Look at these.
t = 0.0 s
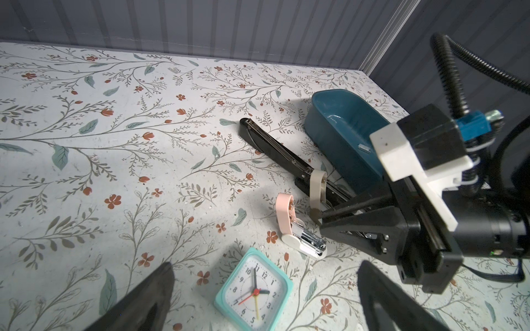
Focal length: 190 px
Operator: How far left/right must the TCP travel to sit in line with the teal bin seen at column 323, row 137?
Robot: Right by 119 mm.
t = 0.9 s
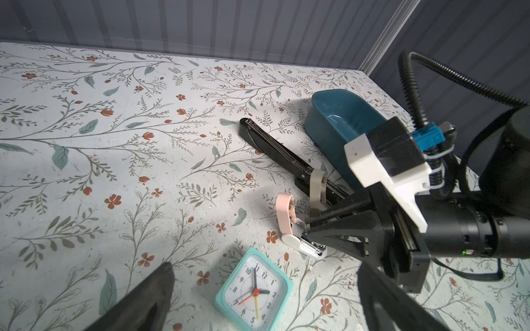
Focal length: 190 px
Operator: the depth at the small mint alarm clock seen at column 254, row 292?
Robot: 187 mm.
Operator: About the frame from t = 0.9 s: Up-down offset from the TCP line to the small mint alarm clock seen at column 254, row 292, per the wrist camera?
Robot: Down by 103 mm.
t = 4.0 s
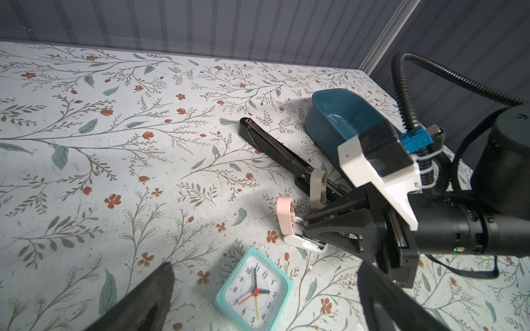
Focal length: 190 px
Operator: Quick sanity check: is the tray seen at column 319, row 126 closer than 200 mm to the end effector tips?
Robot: No.
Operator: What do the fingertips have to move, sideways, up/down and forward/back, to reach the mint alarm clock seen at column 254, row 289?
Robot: Left by 10 mm; down by 100 mm; forward by 53 mm.
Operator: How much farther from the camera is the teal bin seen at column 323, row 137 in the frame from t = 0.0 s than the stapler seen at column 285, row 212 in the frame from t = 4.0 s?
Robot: 152 mm.
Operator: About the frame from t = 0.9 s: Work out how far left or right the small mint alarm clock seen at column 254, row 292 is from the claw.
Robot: Left by 10 mm.
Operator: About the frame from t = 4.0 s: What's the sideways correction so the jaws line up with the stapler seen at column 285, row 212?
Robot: Right by 25 mm.
